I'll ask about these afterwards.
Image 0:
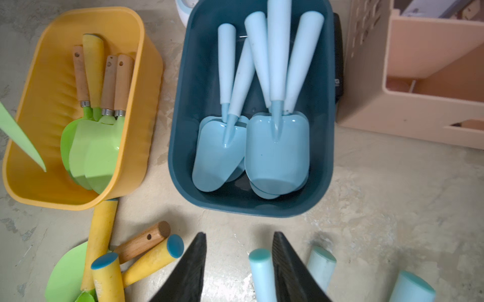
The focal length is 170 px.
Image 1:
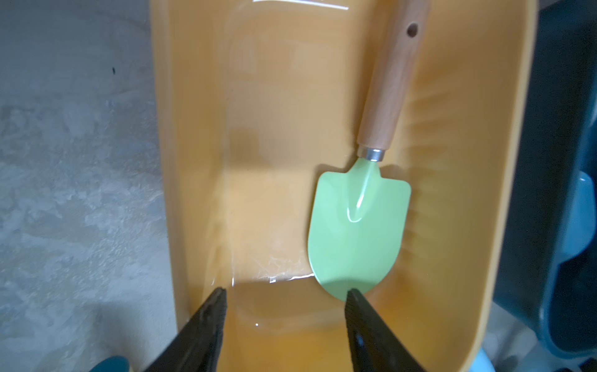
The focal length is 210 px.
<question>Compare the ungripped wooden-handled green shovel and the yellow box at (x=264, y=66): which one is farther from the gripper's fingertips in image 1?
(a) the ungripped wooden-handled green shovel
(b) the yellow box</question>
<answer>b</answer>
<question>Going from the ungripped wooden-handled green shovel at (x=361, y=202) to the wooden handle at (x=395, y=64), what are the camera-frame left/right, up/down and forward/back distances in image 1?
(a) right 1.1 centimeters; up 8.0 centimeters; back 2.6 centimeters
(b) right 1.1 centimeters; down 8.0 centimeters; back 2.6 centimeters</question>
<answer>a</answer>
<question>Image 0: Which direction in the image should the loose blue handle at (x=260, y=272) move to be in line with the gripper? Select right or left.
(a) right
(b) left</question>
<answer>b</answer>
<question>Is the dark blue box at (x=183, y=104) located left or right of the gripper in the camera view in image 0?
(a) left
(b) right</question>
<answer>a</answer>
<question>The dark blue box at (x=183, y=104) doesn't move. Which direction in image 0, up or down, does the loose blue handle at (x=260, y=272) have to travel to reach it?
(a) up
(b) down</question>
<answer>a</answer>
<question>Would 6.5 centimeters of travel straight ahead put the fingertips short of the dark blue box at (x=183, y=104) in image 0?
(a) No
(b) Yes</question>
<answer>b</answer>
